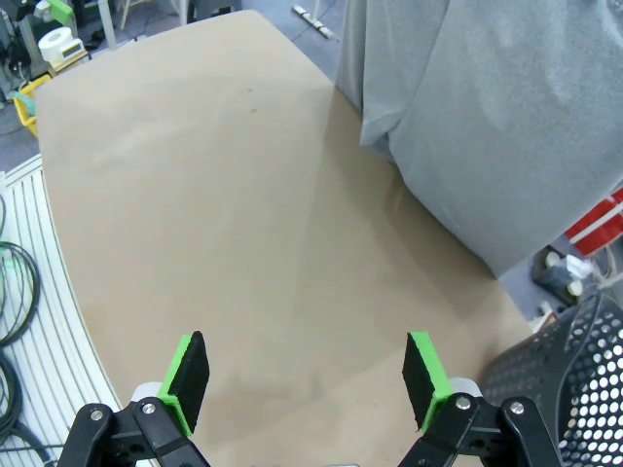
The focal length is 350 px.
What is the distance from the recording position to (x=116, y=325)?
423 mm

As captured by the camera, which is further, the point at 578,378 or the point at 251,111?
the point at 251,111

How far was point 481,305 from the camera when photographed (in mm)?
523

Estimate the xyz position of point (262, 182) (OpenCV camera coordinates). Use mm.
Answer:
(-78, -101, 550)

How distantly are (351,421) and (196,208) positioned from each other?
376 millimetres

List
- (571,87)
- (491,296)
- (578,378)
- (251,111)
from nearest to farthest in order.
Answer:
(571,87)
(578,378)
(491,296)
(251,111)

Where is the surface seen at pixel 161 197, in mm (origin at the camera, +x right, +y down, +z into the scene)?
(-233, -76, 512)

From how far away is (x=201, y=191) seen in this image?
0.527 meters

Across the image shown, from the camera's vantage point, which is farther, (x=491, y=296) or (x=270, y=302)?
(x=491, y=296)

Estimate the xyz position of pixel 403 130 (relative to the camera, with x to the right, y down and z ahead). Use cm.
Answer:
(14.6, -18.4, 53.4)

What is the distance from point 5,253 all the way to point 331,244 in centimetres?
67.4

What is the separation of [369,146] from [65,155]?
0.551 m

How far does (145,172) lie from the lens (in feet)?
1.724

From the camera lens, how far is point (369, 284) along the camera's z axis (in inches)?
19.98

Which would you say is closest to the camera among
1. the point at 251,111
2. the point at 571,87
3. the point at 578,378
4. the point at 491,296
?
the point at 571,87

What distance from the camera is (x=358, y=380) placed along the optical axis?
0.447 meters

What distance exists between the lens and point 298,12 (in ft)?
7.047

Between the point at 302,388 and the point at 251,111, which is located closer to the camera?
the point at 302,388

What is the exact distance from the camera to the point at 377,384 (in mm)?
449

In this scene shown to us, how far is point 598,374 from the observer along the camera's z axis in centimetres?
36.5

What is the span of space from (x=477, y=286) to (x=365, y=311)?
0.666 feet

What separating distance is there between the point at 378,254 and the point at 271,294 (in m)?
0.172

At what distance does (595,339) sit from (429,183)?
13.91 inches
